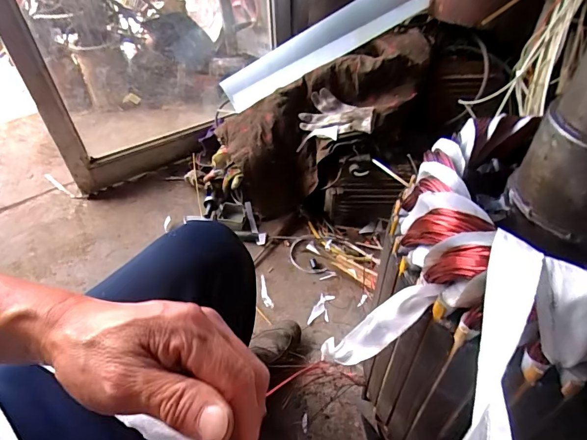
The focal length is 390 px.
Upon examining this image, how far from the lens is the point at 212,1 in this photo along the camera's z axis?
1743 mm

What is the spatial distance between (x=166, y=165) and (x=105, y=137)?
458mm

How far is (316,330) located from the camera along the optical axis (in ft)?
2.91

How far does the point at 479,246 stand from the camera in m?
0.23

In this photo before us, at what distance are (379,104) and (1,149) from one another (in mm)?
1370

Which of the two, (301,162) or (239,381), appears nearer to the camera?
(239,381)

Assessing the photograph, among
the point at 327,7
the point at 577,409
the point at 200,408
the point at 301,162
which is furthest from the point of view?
the point at 327,7

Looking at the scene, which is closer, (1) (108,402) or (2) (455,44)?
(1) (108,402)

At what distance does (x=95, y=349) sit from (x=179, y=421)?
2.29 inches

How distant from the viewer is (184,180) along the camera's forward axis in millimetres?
1230

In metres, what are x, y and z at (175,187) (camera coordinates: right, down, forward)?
(-0.369, -0.103, 1.230)

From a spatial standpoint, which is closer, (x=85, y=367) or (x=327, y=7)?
(x=85, y=367)

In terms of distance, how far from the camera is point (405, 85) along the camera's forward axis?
38.95 inches

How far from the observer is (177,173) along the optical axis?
129.2cm

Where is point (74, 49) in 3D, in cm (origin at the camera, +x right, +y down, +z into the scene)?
(-83.7, -65.3, 149.8)

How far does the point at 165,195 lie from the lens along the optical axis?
123.4cm

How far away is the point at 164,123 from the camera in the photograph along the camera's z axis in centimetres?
150.9

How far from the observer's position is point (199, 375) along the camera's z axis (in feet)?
0.66

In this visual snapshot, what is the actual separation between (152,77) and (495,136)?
109.6 centimetres

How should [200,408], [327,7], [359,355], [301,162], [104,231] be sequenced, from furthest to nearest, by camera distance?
[327,7]
[104,231]
[301,162]
[359,355]
[200,408]

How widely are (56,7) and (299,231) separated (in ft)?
6.24

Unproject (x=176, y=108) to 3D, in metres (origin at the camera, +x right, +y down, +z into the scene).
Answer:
(-0.462, -0.443, 1.551)

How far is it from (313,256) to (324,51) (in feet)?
1.80
